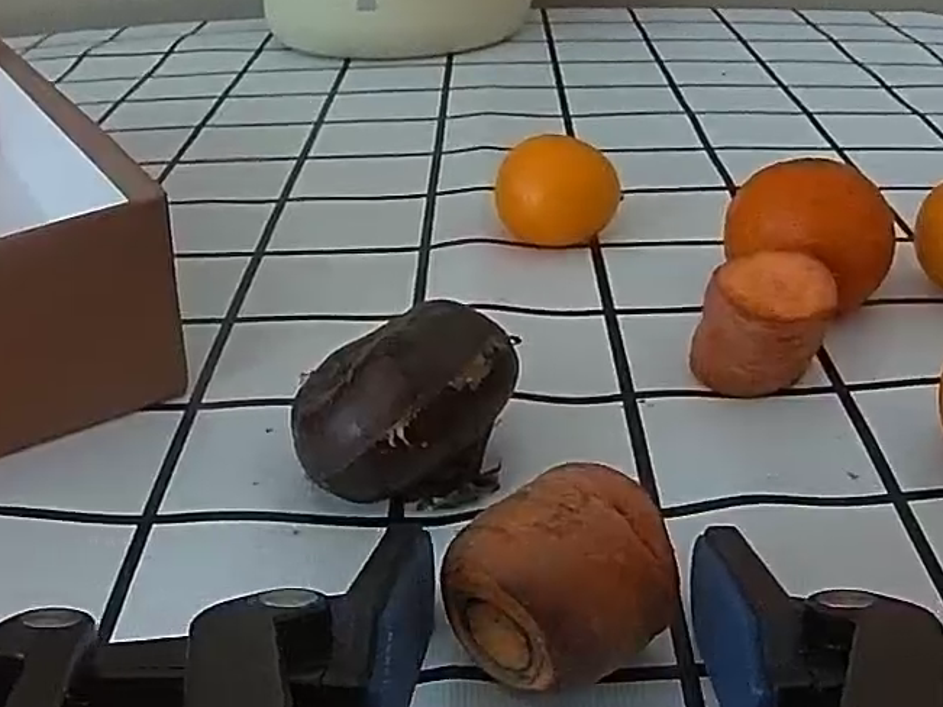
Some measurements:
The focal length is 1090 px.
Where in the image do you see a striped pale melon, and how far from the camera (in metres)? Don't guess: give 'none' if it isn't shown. none
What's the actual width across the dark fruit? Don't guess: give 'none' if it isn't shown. Maybe 0.035 m.
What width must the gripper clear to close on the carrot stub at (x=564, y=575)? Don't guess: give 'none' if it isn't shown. That'd be about 0.033 m.
